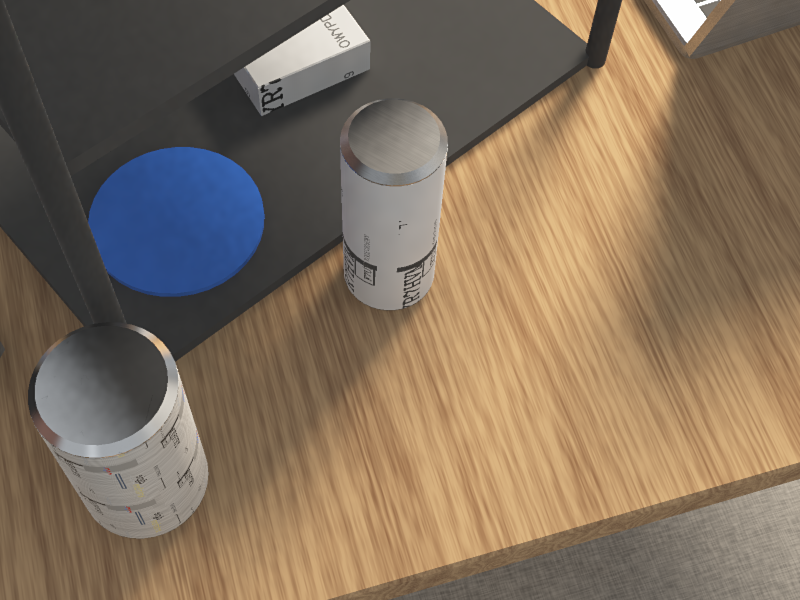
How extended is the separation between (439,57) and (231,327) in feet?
0.76

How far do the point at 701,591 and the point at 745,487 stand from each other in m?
0.91

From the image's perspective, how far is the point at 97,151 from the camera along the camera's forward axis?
47.5cm

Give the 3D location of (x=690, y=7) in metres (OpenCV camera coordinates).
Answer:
(0.195, -0.196, 0.777)

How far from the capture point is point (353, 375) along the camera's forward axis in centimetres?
65.1

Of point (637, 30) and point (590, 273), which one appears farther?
point (637, 30)

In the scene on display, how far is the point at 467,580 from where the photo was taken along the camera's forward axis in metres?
1.48

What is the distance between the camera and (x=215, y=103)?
2.396ft

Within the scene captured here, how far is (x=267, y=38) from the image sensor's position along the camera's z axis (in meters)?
0.50

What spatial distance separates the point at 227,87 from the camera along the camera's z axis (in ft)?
2.42

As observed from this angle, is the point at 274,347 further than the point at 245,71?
No

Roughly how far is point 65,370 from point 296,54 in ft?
0.94

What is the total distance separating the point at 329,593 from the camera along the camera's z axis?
591mm

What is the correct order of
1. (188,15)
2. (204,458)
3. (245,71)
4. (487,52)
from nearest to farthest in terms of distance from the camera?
1. (188,15)
2. (204,458)
3. (245,71)
4. (487,52)

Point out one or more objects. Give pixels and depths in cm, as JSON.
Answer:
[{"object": "can", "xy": [120, 428], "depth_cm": 50.1}]

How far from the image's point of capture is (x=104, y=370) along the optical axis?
20.23 inches

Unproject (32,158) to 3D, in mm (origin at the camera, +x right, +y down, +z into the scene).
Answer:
(-140, -54, 442)

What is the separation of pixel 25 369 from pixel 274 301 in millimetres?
144
